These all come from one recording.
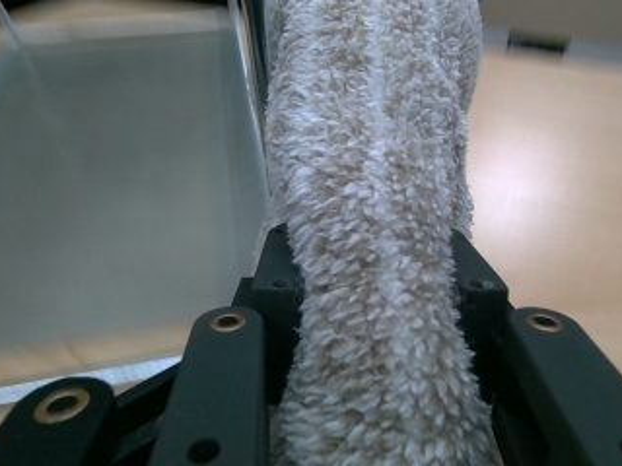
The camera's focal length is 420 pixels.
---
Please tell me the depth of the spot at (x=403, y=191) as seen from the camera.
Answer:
About 8.4 cm
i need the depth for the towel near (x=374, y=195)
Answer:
About 8.3 cm
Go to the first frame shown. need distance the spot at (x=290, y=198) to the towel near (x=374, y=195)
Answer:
About 1.7 cm
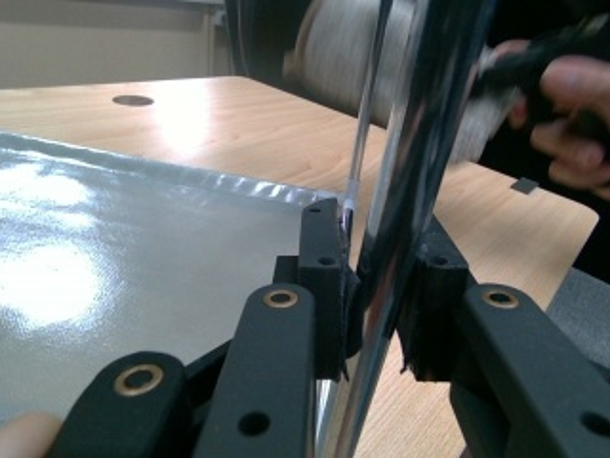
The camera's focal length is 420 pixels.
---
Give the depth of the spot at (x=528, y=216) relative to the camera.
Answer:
About 39.8 cm
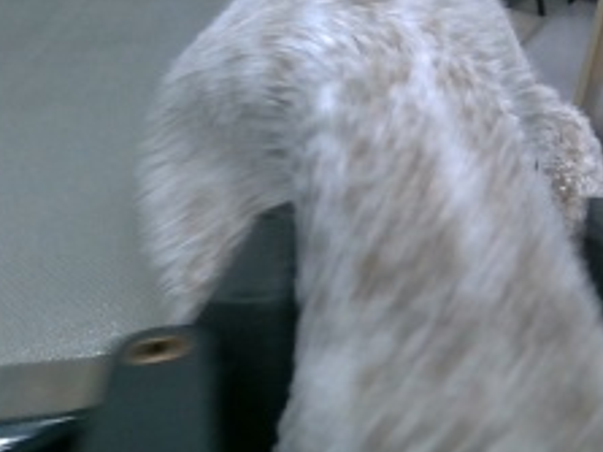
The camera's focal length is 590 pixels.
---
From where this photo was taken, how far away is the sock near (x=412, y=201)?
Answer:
About 7.9 cm
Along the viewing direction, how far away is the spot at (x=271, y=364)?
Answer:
About 7.6 cm
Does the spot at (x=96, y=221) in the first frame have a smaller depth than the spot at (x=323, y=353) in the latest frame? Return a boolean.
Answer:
False
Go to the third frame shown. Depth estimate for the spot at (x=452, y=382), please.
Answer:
About 6.8 cm
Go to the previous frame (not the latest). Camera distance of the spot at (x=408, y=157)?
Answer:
About 6.9 cm
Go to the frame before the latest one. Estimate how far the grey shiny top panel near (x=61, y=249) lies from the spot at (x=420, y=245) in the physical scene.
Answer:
About 25.7 cm
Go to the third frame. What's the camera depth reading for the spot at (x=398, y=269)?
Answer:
About 7.6 cm
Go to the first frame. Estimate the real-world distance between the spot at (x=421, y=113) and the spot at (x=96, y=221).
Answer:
About 25.3 cm
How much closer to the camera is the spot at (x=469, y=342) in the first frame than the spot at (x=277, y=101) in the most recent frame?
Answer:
2.5 cm
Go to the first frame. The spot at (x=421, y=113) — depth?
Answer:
About 9.2 cm
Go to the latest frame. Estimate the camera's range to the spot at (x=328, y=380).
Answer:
About 7.4 cm
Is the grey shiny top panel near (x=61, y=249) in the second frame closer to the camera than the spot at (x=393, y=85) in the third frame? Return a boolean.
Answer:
False
